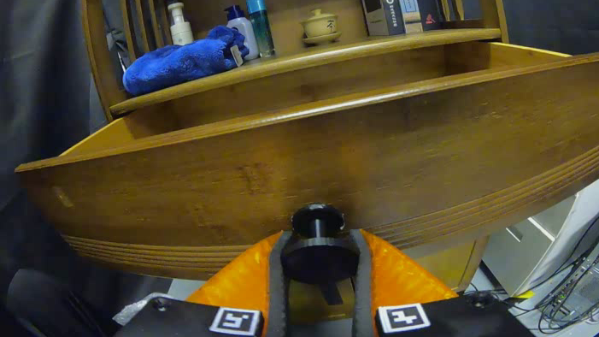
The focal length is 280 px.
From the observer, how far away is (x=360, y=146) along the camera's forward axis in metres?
0.138

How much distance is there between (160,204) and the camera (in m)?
0.165

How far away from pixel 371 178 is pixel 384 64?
0.350 meters

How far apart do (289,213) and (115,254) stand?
0.587 feet

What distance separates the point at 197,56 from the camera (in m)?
0.332

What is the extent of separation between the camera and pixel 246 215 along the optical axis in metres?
0.165

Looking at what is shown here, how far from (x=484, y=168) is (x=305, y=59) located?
232 millimetres

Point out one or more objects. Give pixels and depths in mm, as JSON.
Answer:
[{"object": "countertop", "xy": [315, 58], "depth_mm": 291}, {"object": "blue cloth", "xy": [182, 65], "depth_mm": 337}]

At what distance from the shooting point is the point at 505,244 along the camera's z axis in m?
0.496

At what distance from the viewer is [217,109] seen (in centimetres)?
47.7

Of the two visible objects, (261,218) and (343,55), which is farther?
(343,55)

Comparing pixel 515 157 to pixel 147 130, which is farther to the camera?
pixel 147 130

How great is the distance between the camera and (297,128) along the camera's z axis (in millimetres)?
134

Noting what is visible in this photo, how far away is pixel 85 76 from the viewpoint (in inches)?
31.91

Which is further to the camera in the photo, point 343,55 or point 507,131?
point 343,55

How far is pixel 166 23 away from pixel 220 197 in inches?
21.60

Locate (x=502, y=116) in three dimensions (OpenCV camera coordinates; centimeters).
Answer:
(11.6, -2.9, 12.7)

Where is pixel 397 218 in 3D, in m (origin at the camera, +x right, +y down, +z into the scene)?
(0.059, 0.037, 0.163)
